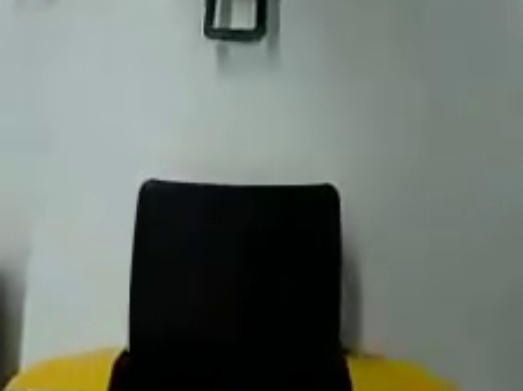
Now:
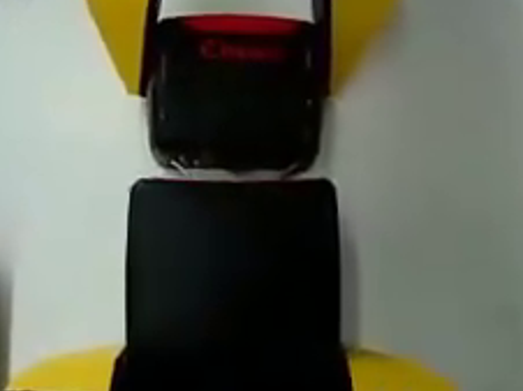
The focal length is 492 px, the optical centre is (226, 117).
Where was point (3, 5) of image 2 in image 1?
[24, 8]
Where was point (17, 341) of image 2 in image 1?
[27, 345]
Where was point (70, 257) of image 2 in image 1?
[83, 264]
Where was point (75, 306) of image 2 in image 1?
[86, 312]
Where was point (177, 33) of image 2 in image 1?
moved
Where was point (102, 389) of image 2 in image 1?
out of view
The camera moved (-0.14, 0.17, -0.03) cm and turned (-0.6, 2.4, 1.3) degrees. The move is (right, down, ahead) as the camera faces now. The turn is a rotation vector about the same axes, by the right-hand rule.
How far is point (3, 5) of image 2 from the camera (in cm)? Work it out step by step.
Match in image 1: (24, 8)
Lens distortion: too large to triangulate
Depth by eye ≈ 18.8 cm
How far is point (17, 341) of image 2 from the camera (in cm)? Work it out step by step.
Match in image 1: (27, 345)
Lens distortion: too large to triangulate
Depth by eye ≈ 13.0 cm
